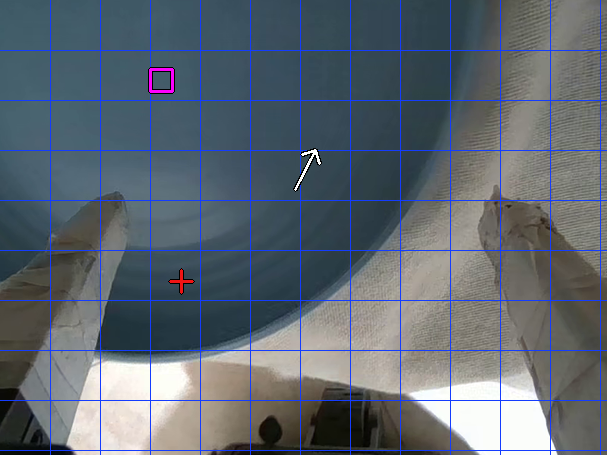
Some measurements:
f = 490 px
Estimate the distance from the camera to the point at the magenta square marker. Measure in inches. 5.6
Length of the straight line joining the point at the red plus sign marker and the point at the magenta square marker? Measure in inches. 2.5
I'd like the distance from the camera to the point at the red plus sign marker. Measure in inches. 6.1
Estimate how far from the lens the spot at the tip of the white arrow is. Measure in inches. 5.3
